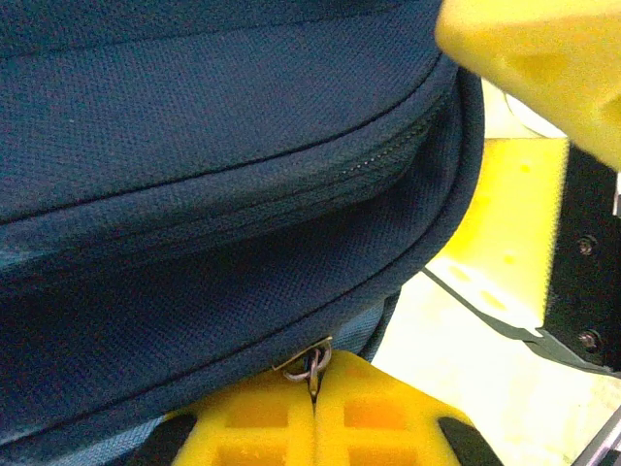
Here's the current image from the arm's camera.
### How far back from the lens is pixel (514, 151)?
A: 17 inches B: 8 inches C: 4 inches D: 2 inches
C

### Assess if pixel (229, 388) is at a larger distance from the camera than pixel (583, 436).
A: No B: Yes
A

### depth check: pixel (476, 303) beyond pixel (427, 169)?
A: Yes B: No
A

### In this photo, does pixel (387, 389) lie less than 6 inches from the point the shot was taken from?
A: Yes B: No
A

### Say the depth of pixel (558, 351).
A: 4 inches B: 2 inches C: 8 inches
A

